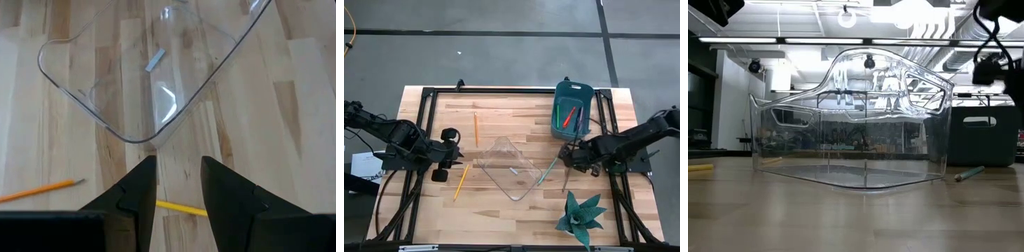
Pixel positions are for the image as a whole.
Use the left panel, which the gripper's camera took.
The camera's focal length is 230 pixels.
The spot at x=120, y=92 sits three hundred fifty millimetres from the camera.
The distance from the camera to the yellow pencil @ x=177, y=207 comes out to two hundred ninety-seven millimetres.
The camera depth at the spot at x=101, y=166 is three hundred eighteen millimetres.
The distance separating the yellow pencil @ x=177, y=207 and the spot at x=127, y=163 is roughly ninety-one millimetres.
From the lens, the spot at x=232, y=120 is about three hundred thirty-one millimetres away.
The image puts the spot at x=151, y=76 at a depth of three hundred fifty-seven millimetres.
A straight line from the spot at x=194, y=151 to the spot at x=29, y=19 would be three hundred seventy-two millimetres long.
